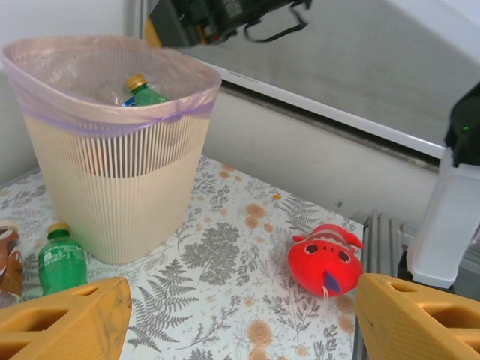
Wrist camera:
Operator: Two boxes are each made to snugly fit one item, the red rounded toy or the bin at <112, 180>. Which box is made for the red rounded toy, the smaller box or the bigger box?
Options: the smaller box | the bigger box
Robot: the smaller box
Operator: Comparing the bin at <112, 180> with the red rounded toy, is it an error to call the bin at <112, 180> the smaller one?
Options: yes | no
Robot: yes
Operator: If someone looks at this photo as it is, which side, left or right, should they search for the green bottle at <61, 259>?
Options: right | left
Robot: left
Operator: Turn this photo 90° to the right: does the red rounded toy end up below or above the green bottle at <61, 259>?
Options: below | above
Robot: below
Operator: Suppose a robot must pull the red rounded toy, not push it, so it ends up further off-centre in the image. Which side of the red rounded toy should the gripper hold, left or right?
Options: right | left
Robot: right
